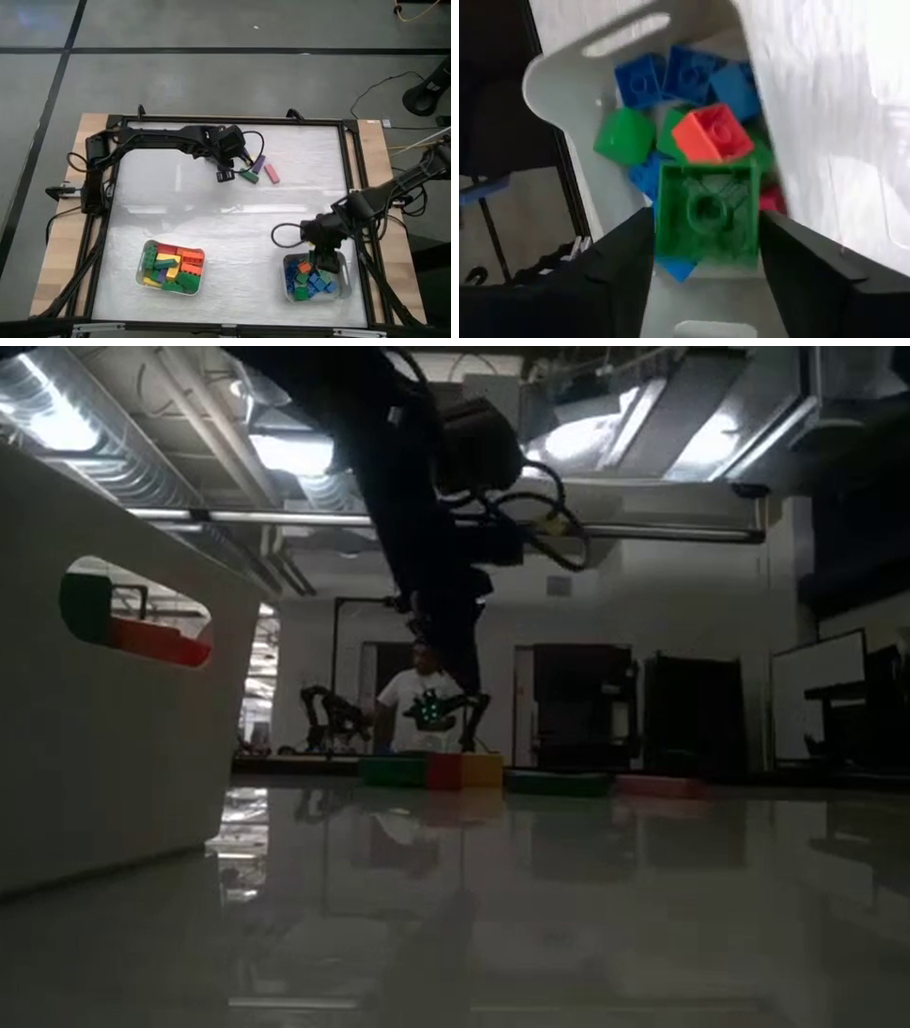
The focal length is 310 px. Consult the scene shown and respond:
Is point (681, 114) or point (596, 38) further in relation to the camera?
point (681, 114)

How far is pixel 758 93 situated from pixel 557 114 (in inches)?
5.15

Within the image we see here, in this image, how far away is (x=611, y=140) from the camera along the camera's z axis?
211mm

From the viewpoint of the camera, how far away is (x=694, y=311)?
22.8 centimetres

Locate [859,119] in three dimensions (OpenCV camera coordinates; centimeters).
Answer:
(10.5, -3.0, 18.5)

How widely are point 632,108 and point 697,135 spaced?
8.0cm

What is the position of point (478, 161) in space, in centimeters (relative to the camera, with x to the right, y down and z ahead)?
(-49.9, -1.7, 73.7)

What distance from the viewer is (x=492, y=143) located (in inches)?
27.62

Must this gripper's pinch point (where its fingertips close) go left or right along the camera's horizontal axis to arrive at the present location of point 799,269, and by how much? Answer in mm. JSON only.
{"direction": "right", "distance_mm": 22}

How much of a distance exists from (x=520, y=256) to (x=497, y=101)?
121.0 centimetres

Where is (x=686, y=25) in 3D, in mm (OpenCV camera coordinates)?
(1, -81, 173)

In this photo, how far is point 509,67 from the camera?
0.659 m

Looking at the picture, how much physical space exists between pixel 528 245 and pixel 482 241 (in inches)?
15.79

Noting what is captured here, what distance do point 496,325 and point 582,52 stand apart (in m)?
0.170

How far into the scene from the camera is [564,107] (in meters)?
0.209

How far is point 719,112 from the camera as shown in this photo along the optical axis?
16.8cm

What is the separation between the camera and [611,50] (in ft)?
0.624

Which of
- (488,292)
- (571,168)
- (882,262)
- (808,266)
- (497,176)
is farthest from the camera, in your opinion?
(497,176)

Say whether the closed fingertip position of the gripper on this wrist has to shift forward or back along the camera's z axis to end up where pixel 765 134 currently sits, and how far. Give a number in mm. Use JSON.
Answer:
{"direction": "forward", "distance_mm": 89}

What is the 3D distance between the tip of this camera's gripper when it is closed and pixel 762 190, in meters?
0.096

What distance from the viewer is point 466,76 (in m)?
0.673

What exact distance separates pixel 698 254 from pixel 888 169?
14.5 cm

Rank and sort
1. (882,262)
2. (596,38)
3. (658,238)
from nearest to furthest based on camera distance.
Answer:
(658,238) → (596,38) → (882,262)

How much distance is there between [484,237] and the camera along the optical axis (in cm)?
170.9

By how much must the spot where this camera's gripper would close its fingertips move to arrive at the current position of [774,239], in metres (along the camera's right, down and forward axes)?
(0.020, 0.004, -0.010)

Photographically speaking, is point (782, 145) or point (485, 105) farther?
point (485, 105)

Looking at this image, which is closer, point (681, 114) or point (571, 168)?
point (681, 114)
